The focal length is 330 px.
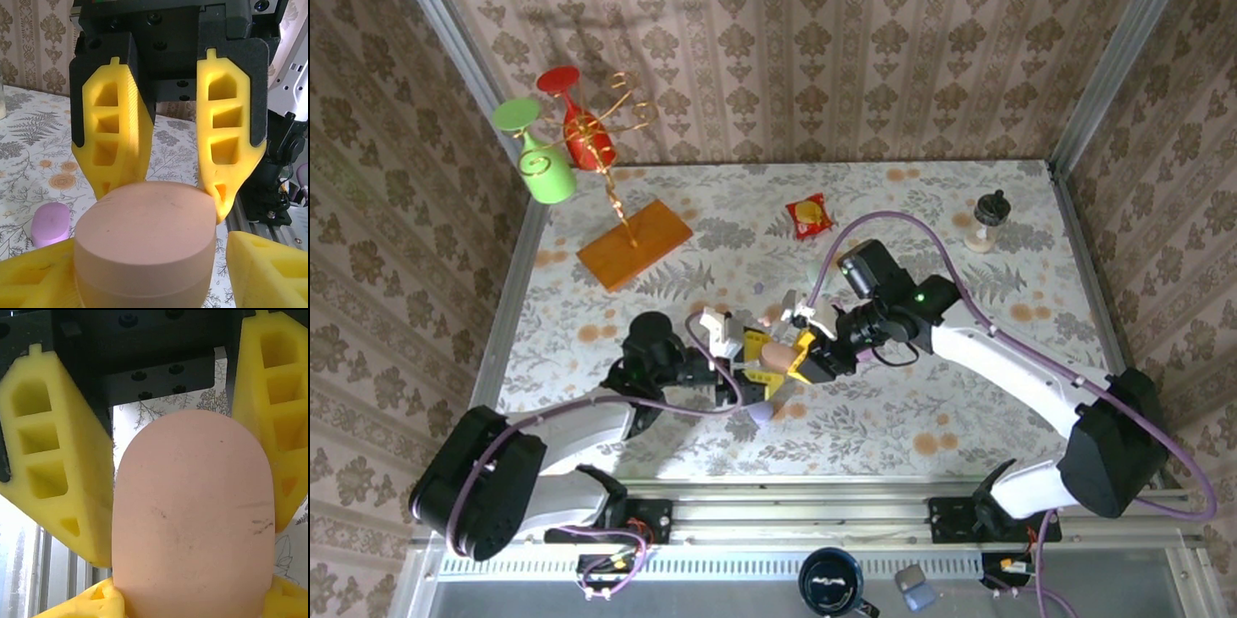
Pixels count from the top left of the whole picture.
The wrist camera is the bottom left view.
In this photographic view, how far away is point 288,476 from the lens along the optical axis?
0.289 feet

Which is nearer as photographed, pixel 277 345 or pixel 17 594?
pixel 277 345

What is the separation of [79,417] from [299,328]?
0.225ft

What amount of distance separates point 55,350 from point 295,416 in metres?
0.070

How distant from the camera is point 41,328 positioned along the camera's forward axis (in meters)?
0.098

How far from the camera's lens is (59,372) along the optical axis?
9.5cm

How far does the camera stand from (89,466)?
0.102m

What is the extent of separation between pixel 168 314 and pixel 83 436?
5.1cm

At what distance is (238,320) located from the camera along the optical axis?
3.82 inches

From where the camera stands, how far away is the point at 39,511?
0.313ft

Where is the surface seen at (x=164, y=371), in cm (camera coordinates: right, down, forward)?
(0.4, -3.8, 13.5)

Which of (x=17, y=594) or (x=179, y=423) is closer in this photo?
(x=179, y=423)

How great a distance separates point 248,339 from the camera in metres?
0.091

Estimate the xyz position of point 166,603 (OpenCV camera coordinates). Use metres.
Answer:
(0.003, 0.033, 0.077)

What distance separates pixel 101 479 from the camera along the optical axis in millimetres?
109

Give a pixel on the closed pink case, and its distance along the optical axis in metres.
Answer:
[194, 531], 0.078 metres

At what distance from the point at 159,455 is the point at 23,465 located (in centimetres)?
3.9

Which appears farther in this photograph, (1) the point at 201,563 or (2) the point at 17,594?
(2) the point at 17,594
